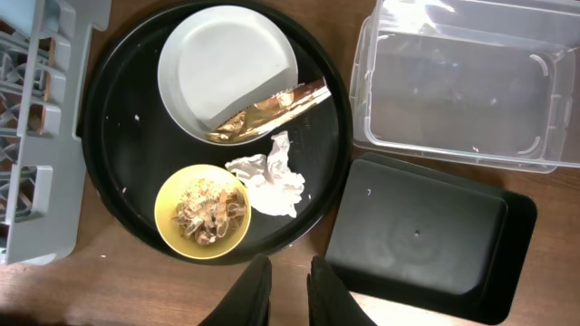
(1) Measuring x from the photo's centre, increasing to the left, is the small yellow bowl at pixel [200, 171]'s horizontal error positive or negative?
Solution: positive
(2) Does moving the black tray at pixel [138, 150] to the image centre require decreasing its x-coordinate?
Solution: no
